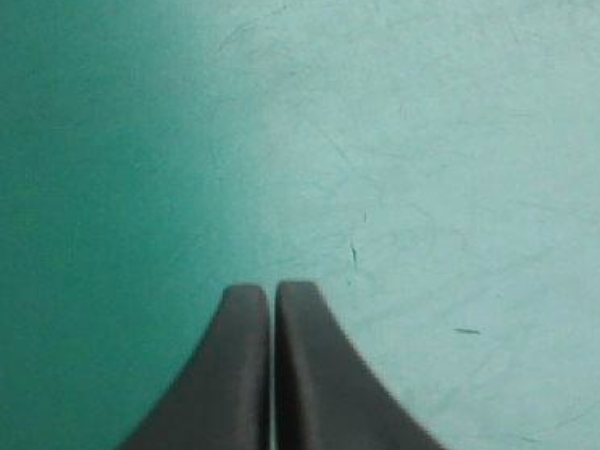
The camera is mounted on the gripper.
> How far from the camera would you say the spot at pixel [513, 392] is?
about 296mm
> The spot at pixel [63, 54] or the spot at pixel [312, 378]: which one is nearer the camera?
the spot at pixel [312, 378]
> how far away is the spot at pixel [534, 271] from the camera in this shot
about 311mm
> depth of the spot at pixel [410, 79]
about 342mm
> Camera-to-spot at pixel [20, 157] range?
about 339mm
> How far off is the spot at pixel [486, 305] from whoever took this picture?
about 307mm
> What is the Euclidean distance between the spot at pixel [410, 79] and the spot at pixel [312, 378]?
about 268mm
